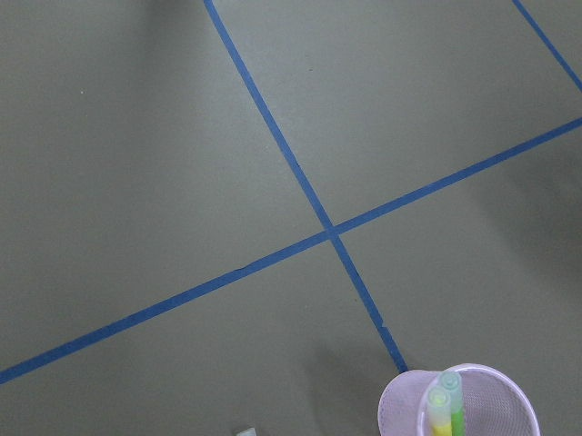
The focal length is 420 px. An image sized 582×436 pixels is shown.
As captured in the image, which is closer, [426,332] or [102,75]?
[426,332]

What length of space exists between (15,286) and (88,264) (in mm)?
63

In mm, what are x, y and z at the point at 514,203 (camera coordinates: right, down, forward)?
(249, -18, 471)

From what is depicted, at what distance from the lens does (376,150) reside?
0.47 meters

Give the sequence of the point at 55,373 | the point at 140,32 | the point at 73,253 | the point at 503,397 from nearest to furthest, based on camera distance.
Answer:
the point at 503,397 < the point at 55,373 < the point at 73,253 < the point at 140,32

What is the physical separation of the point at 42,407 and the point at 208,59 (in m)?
0.38

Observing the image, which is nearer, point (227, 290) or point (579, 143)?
point (227, 290)

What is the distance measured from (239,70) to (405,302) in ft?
1.02

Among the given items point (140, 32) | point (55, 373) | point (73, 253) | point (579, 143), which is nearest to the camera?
point (55, 373)

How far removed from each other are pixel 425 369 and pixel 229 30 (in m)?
0.43

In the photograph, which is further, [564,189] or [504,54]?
[504,54]

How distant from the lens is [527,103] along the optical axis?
0.52 metres

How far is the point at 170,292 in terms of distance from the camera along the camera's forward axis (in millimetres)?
391

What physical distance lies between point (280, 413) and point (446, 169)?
1.016 ft

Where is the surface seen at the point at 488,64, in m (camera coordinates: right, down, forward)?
(0.250, -0.196, 0.533)

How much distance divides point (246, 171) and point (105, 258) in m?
0.16

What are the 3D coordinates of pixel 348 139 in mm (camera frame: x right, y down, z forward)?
(64, -90, 470)

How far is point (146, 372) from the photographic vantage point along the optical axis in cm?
36.6

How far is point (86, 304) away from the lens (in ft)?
1.24

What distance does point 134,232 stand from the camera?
0.41 m

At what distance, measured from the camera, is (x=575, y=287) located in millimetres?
447

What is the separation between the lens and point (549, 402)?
402 mm

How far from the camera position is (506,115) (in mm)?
510
